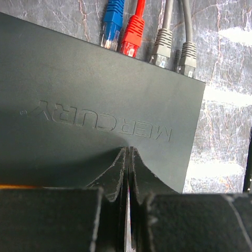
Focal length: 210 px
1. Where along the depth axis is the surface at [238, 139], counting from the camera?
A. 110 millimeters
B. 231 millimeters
B. 231 millimeters
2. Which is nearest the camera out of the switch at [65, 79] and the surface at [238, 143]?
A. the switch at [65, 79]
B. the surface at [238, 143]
A. the switch at [65, 79]
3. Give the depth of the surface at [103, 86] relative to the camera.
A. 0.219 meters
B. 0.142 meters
B. 0.142 meters
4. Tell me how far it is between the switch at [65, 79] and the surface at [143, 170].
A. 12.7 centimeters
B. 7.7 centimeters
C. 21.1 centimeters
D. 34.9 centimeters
B. 7.7 centimeters
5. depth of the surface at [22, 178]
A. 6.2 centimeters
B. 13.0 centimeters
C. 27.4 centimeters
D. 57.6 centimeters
B. 13.0 centimeters
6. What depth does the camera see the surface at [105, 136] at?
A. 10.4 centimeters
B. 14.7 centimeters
B. 14.7 centimeters
